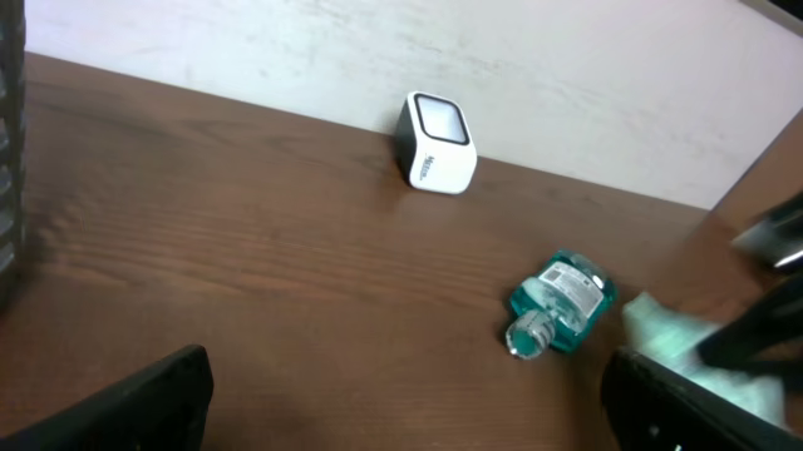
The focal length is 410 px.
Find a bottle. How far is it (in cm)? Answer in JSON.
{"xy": [565, 296], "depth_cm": 36.7}
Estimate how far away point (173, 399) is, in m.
0.081
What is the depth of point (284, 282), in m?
0.317
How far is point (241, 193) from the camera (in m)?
0.383
